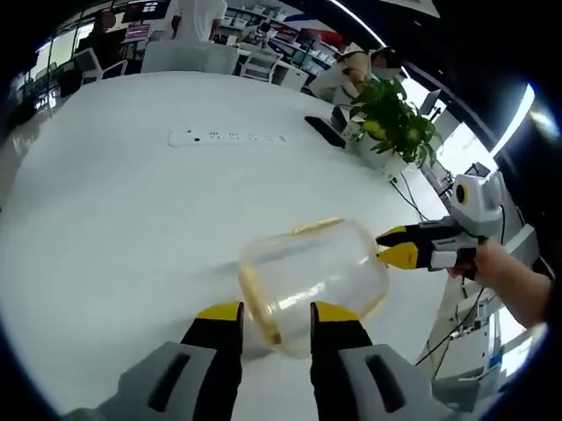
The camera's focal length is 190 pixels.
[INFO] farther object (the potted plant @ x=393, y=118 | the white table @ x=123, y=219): The potted plant.
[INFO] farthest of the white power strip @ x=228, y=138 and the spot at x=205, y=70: The spot at x=205, y=70.
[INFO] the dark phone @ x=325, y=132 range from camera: 0.58 m.
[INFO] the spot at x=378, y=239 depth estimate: 0.23 m.
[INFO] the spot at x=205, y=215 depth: 0.23 m.
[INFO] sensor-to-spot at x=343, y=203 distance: 0.38 m.
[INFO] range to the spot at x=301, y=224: 0.29 m.
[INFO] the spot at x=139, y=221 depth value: 0.19 m.
